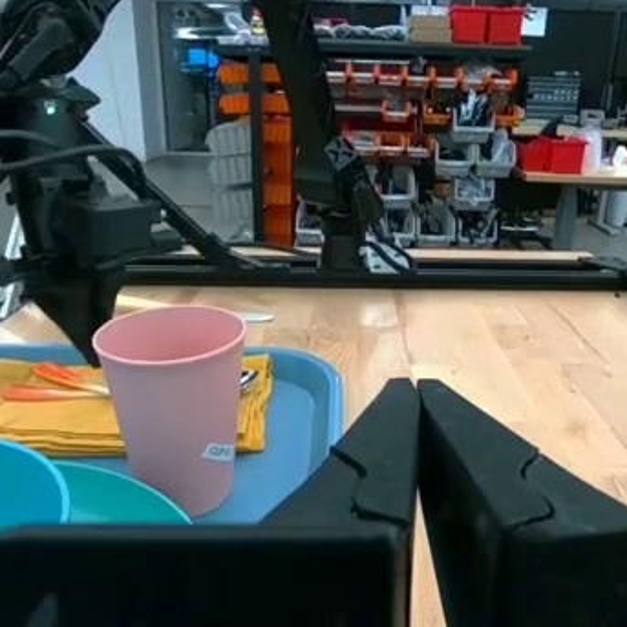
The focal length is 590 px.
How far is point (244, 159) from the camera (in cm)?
245.7
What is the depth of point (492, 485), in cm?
6.5
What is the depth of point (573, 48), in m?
3.470
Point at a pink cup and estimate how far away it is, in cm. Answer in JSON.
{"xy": [187, 390], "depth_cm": 29.7}
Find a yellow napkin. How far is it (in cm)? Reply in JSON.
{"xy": [68, 428], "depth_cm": 39.1}
